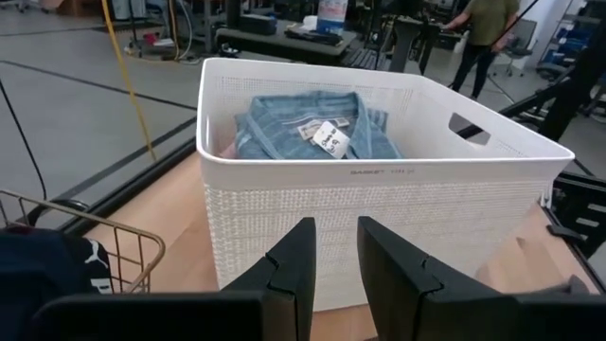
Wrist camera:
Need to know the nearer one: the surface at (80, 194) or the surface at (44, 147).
Closer: the surface at (80, 194)
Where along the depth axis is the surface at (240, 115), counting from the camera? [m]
It's 0.45m away.
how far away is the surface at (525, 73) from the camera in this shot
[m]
5.16m, roughly.
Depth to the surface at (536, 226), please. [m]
I'd say 0.57m.
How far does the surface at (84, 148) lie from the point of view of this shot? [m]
It's roughly 2.21m from the lens.
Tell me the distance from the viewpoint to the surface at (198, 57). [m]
Somewhere near 4.68m.
